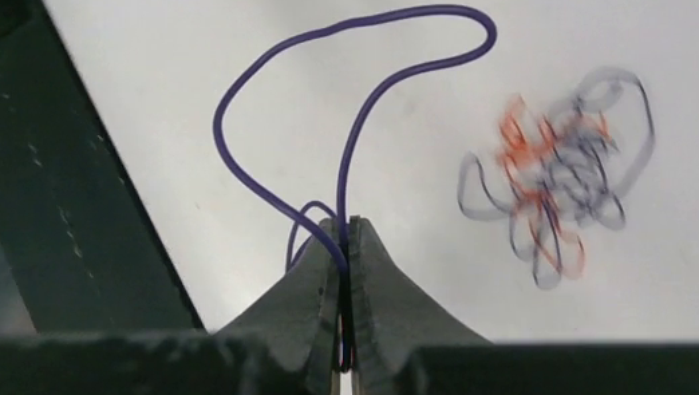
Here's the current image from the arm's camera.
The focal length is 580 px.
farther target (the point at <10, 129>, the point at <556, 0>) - the point at <10, 129>
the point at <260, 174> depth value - 0.48 m
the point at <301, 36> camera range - 0.48 m
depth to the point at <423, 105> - 0.46 m
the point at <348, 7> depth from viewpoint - 0.47 m
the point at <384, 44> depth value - 0.47 m
